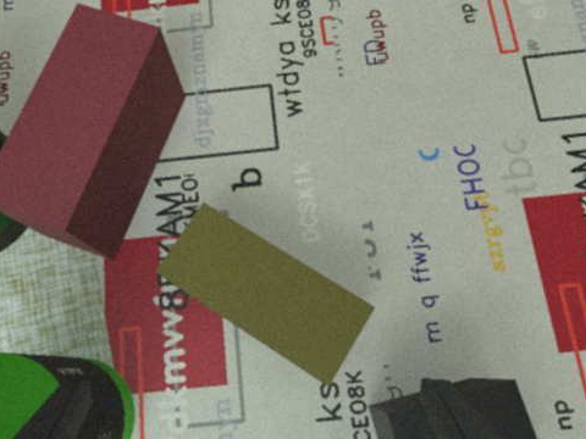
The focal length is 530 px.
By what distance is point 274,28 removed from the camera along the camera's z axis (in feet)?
0.914

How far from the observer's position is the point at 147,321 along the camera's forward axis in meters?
0.237

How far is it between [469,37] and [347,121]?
78 mm

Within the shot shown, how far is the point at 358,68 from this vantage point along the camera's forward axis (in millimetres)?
272

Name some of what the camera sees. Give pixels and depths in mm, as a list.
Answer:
- block (266, 293): 208 mm

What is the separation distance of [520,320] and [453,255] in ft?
0.127

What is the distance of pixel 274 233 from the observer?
0.816 ft

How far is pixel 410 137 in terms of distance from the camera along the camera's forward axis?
0.262m

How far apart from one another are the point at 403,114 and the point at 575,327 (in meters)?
0.122

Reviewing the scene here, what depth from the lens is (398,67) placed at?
0.273 metres

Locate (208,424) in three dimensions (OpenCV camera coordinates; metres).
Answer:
(-0.036, 0.087, 0.225)

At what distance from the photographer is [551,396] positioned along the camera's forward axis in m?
0.231

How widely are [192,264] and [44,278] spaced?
0.081m

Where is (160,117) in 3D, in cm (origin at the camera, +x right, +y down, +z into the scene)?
(-6.1, -4.7, 24.2)

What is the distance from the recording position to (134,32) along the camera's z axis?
0.691ft
